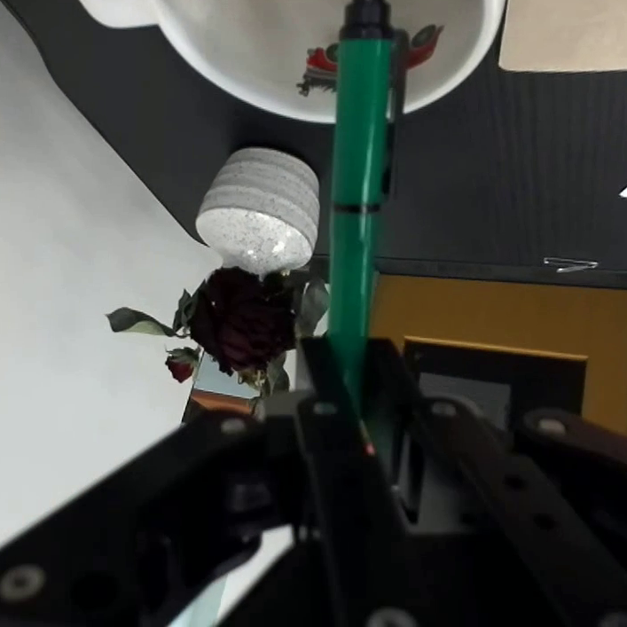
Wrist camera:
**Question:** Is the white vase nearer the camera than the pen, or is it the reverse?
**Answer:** pen

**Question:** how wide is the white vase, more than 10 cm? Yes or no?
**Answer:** no

